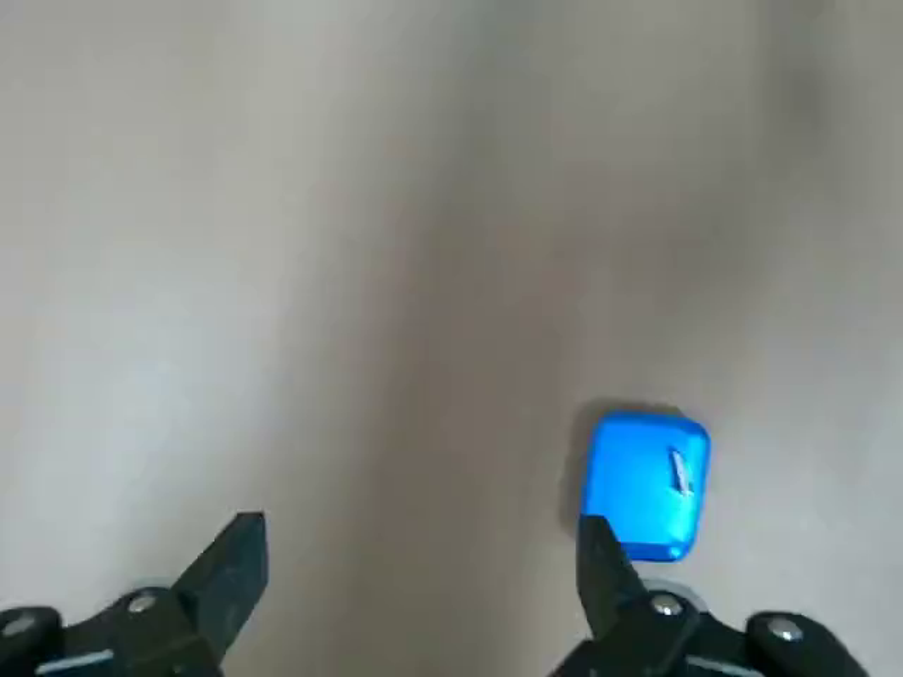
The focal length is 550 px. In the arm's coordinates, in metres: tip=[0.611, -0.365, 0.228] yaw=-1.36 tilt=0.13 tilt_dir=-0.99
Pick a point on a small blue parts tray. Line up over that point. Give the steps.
Small blue parts tray: pixel (645, 485)
Spot straight below the gripper: (406, 393)
Error right in the image ≈ 0.160 m
Error up in the image ≈ -0.062 m
Image right, in the arm's axes = (cos(yaw), sin(yaw)) = (cos(-1.36), sin(-1.36)) = (0.209, -0.978)
Image up, in the arm's axes = (-sin(yaw), cos(yaw)) = (0.978, 0.209)
Move = error right × image right + error up × image up = 0.160 × (0.209, -0.978) + (-0.062) × (0.978, 0.209) = (-0.027, -0.169) m
Target = tip + move = (0.611, -0.365) + (-0.027, -0.169) = (0.584, -0.534) m
Distance to move = √((-0.027)² + (-0.169)²) = 0.171 m
Lined up to begin with (within 0.02 m)? 0.171 ≥ 0.02, so no
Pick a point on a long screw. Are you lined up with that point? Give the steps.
Long screw: pixel (679, 470)
Spot straight below the gripper: (406, 393)
Error right in the image ≈ 0.182 m
Error up in the image ≈ -0.051 m
Image right, in the arm's axes = (cos(yaw), sin(yaw)) = (cos(-1.36), sin(-1.36)) = (0.209, -0.978)
Image up, in the arm's axes = (-sin(yaw), cos(yaw)) = (0.978, 0.209)
Move = error right × image right + error up × image up = 0.182 × (0.209, -0.978) + (-0.051) × (0.978, 0.209) = (-0.012, -0.189) m
Target = tip + move = (0.611, -0.365) + (-0.012, -0.189) = (0.599, -0.554) m
Distance to move = √((-0.012)² + (-0.189)²) = 0.189 m
Lined up (within 0.02 m)? 0.189 ≥ 0.02, so no
